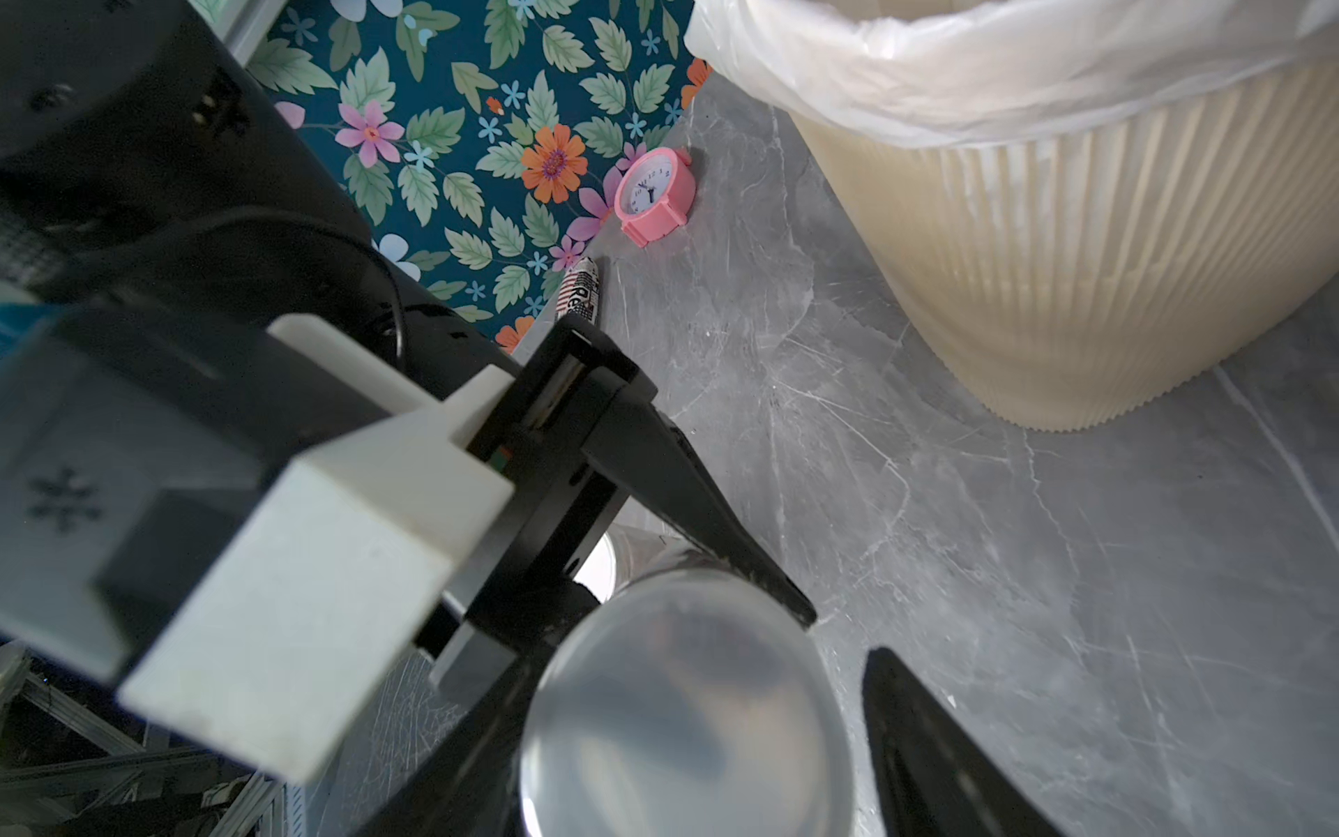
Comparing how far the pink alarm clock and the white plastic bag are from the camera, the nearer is the white plastic bag.
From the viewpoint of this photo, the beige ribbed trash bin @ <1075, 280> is 16 centimetres away.
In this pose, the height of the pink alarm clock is 5 centimetres.
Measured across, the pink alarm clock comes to 11 centimetres.
